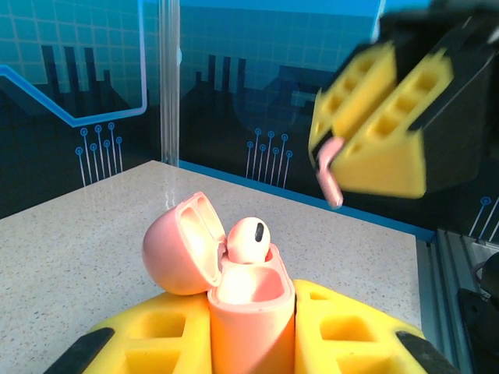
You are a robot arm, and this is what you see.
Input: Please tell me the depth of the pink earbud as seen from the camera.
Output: 99 mm
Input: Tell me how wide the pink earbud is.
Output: 15 mm
